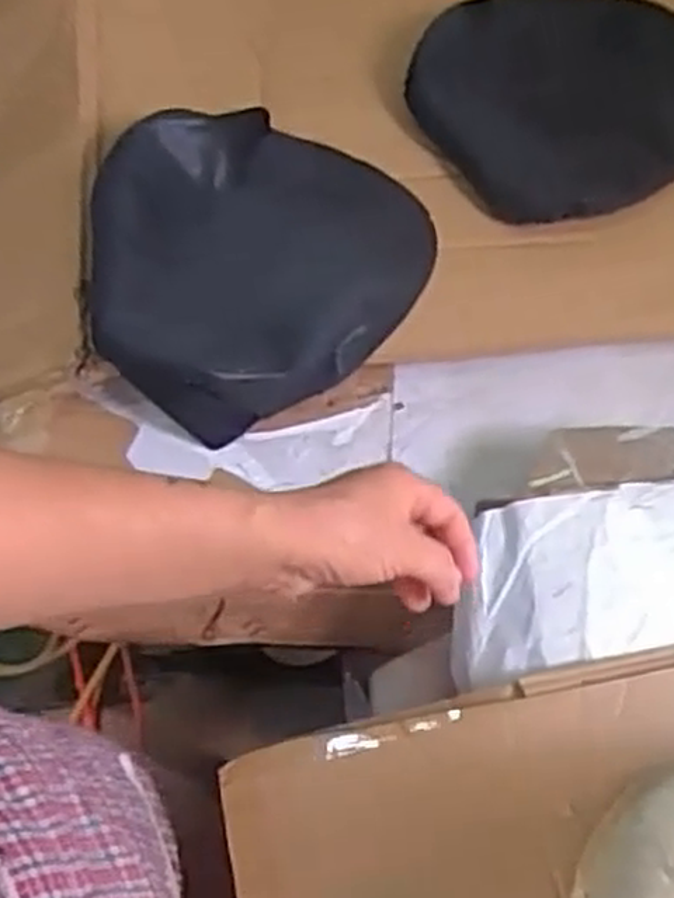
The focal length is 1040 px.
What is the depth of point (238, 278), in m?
0.761
